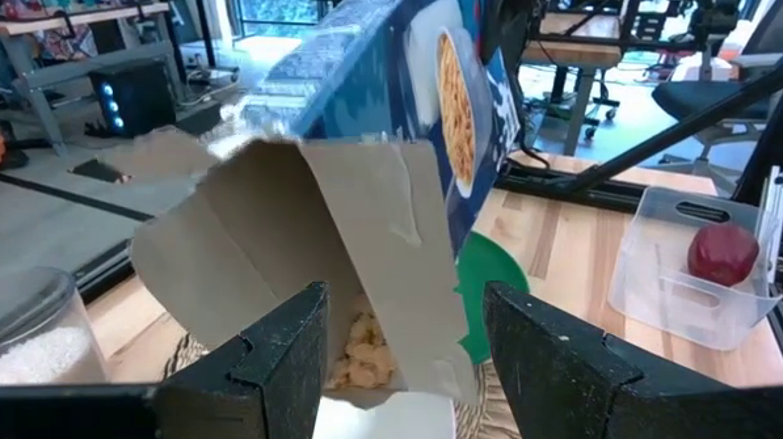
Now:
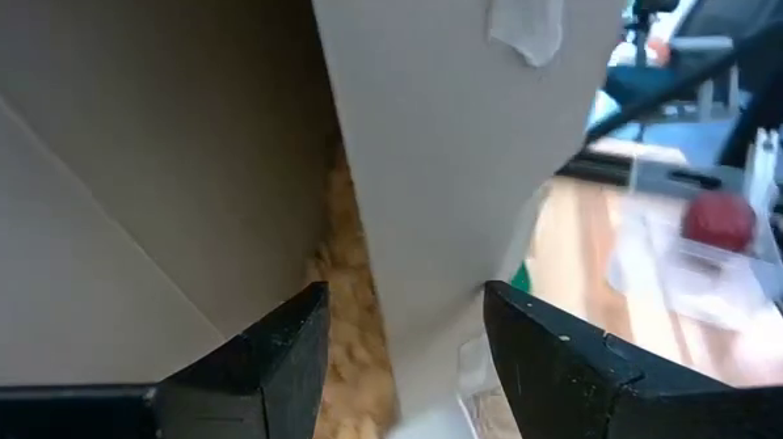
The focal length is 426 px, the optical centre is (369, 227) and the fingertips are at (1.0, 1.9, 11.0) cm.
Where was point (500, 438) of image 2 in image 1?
[495, 425]
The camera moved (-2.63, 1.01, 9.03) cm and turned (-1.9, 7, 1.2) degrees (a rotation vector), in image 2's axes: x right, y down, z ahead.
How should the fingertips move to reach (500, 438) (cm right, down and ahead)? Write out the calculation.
Match in image 1: (495, 425)
Lens distortion: small
Without the rotation = (495, 425) rotated by (1.9, -7, -1.2) degrees = (442, 401)
Parallax in x = 442 − 500 = -58 px
Pixels from centre = 442 − 369 = 73 px
Depth = (focal length × move right − pixels from centre × move ahead) / parallax = (426 × (-2.63) − 73 × 9.03) / (-58) = (-1120.38 − 659.19) / (-58) = -1779.57 / (-58) = 30.7 cm
Right of the camera ≈ 9.6 cm
Down from the camera ≈ 15.4 cm
From the fingertips = (right, down, depth) − fingertips = (9.6, 15.4, 30.7) − (1.0, 1.9, 11.0) = (8.6, 13.5, 19.7) cm
Would the fingertips close on that exact spot? no
